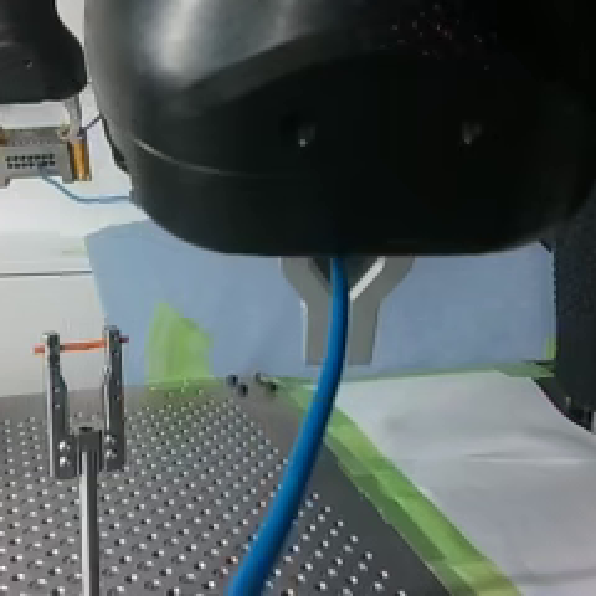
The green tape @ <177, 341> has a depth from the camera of 30 in.
